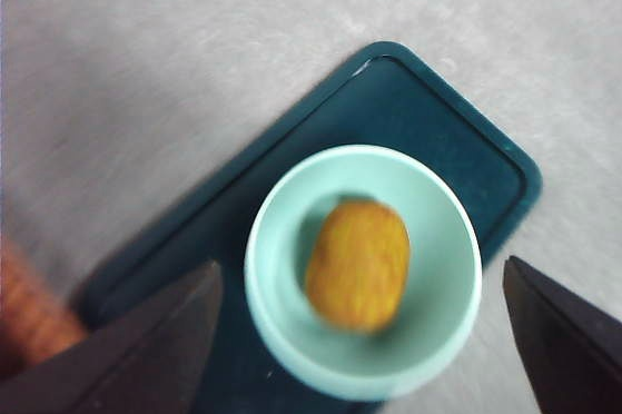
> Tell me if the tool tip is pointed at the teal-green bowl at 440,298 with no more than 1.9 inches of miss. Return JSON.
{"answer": false}
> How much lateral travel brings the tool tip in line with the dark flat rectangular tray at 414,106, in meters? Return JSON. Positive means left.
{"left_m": -0.035}
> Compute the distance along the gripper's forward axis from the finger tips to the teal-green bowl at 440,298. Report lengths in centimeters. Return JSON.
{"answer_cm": 12.9}
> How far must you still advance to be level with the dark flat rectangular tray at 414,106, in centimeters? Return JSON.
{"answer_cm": 24.8}
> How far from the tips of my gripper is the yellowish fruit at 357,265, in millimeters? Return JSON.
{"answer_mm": 146}
